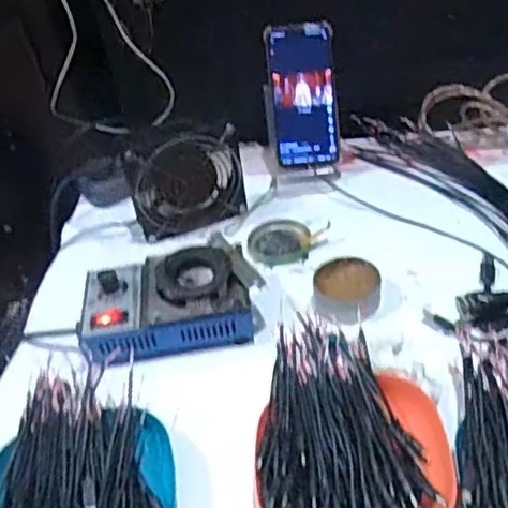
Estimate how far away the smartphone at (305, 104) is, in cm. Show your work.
Edges: (295, 24), (304, 169)
Real size parallel to the image plane ≈ 17.4 cm
Apparent size = √((304 − 295)² + (169 − 24)²) = 145 px
Focal length ≈ 650 px
Distance = focal length × real size ÷ apparent size = 650 × 17.4 ÷ 145 = 78.0 cm
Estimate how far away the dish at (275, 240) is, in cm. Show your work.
Edges: (247, 243), (311, 243)
Real size parallel to the image plane ≈ 6.9 cm
Apparent size = 311 − 247 = 64 px
Distance = focal length × real size ÷ apparent size = 650 × 6.9 ÷ 64 = 70.1 cm
